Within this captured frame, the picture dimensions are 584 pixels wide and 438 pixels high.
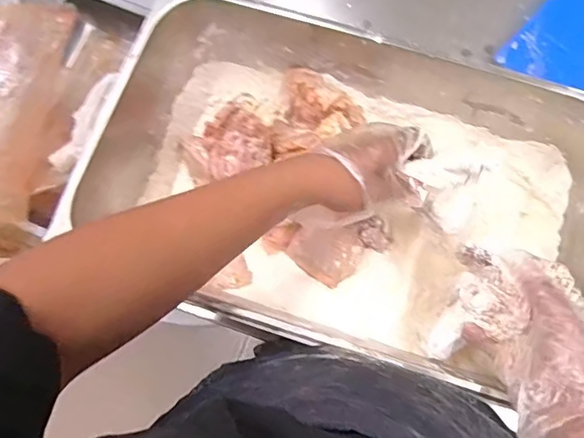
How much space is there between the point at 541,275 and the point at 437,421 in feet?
0.513

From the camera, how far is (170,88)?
24.99 inches

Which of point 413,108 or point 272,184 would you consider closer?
point 272,184

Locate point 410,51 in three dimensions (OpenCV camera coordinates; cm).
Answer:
(12.9, -18.1, 53.4)

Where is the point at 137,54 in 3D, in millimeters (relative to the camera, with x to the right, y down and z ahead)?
(-159, -174, 561)

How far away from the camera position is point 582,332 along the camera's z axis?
36.6 cm

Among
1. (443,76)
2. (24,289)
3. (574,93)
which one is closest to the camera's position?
(24,289)

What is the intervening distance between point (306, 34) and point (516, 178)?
30.6 centimetres

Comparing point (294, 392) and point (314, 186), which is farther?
point (314, 186)

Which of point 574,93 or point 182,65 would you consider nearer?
point 574,93

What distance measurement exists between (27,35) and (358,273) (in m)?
0.473

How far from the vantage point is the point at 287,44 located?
599 mm

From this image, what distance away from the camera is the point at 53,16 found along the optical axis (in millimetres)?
670

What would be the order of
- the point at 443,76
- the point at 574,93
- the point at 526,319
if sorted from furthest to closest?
the point at 443,76
the point at 574,93
the point at 526,319

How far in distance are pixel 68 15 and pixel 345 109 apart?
1.213ft

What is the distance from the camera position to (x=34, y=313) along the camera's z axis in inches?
13.94

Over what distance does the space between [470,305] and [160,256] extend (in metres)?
0.272

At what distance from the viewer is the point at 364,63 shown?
58.2cm

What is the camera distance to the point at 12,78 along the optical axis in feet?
2.047

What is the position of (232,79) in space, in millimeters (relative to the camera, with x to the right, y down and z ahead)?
(-74, -184, 683)

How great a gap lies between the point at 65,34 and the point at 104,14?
3.28 inches

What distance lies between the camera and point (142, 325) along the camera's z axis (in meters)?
0.420

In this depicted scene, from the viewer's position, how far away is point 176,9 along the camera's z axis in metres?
0.576
